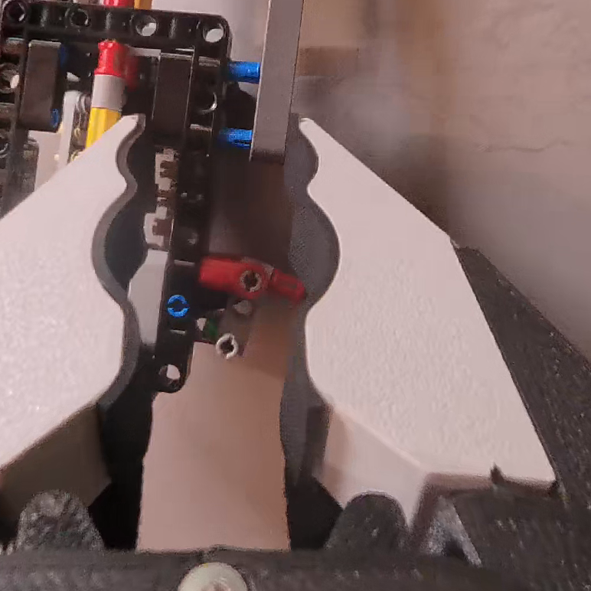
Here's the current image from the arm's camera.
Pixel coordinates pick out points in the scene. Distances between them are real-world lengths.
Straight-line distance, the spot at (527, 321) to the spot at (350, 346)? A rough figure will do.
They're about 1 in apart.
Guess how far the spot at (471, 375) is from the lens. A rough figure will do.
About 3 in.
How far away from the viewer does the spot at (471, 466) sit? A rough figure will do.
It's 3 in away.
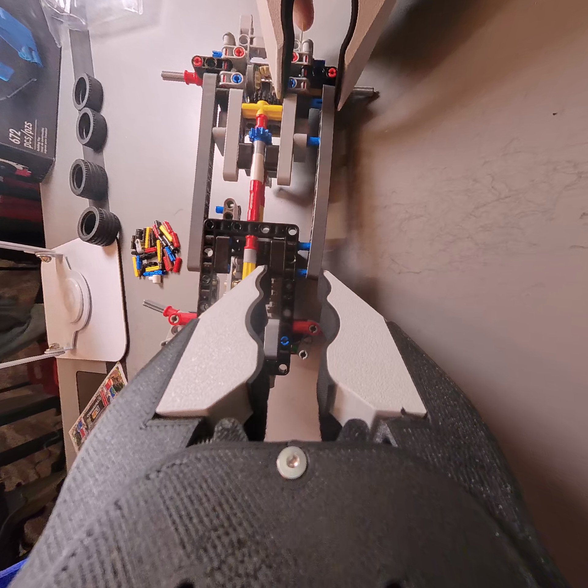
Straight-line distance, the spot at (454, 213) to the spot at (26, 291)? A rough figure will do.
They're about 128 in apart.
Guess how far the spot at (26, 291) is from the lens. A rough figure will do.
About 87 in.
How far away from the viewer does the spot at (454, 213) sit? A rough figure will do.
It's 6 in away.
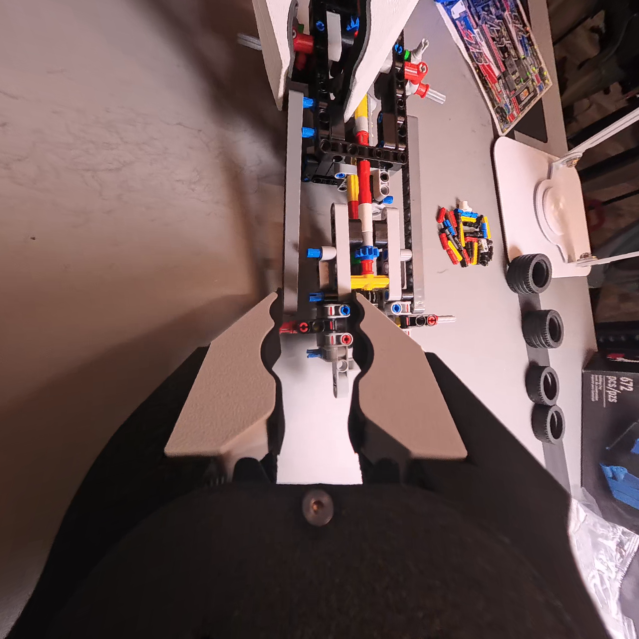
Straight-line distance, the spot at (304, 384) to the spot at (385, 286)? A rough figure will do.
They're about 3 in apart.
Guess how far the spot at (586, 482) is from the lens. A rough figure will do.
About 13 in.
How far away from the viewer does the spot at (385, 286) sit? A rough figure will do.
It's 6 in away.
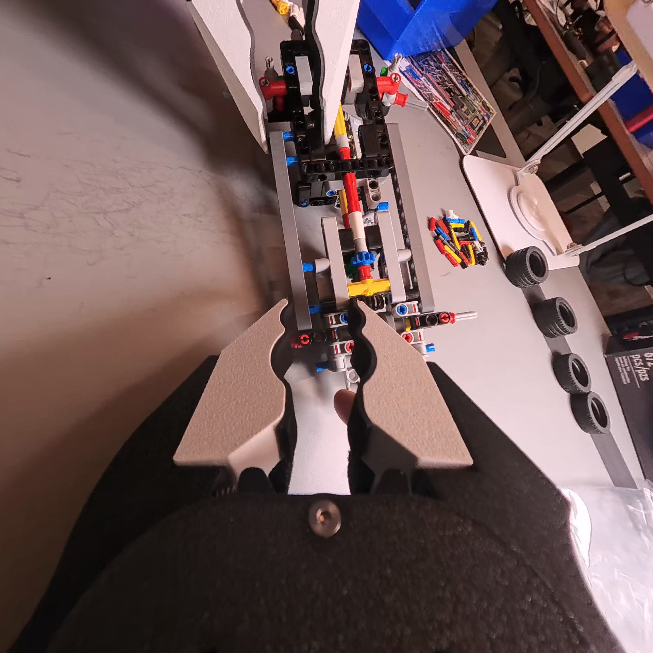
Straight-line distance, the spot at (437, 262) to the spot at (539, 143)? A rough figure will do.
They're about 89 in apart.
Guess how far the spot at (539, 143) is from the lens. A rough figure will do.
About 70 in.
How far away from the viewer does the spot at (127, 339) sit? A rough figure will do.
It's 5 in away.
